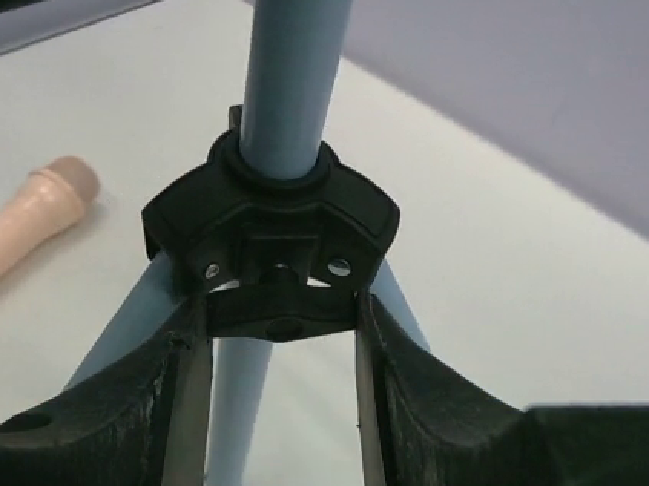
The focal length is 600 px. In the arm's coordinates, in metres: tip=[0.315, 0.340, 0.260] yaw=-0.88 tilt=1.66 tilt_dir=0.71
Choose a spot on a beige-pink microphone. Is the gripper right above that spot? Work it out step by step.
Beige-pink microphone: pixel (56, 195)
Spot straight below the gripper: (286, 309)
Gap right in the picture ≈ -0.144 m
Gap up in the picture ≈ 0.233 m
Picture right, in the arm's axes = (cos(yaw), sin(yaw)) = (cos(-0.88), sin(-0.88)) = (0.637, -0.771)
Picture up, in the arm's axes = (-sin(yaw), cos(yaw)) = (0.771, 0.637)
Move = gap right × picture right + gap up × picture up = -0.144 × (0.637, -0.771) + 0.233 × (0.771, 0.637) = (0.088, 0.259) m
Target = tip + move = (0.315, 0.340) + (0.088, 0.259) = (0.403, 0.599) m
Distance to move = √(0.088² + 0.259²) = 0.274 m
Lined up (within 0.02 m)? 0.274 ≥ 0.02, so no
